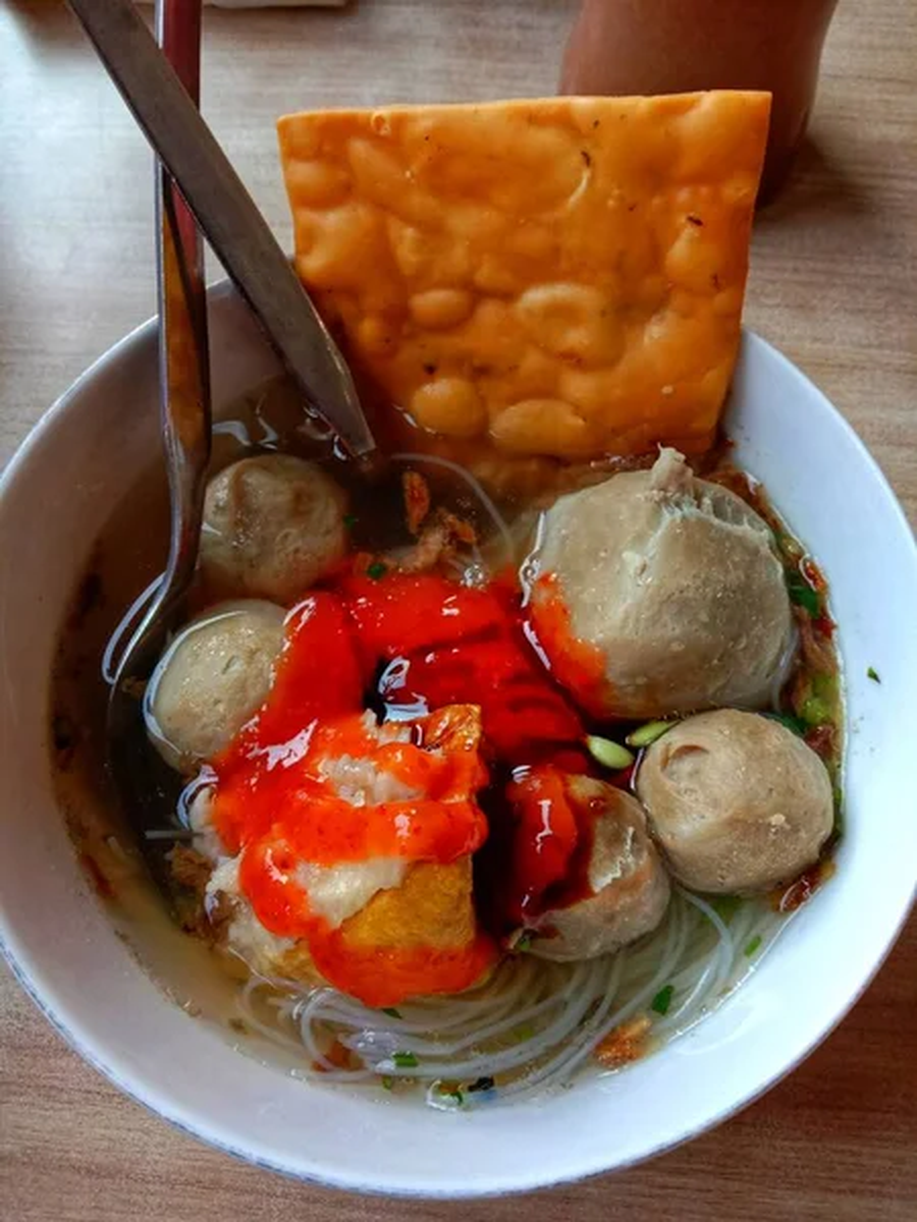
For the meatball at (x=661, y=595), the width is 50 millimetres.
Side to side, the width of the fried wonton cracker is about 79 millimetres.
Along the camera's viewing axis, the meatball at (x=661, y=595) is 311 millimetres out.
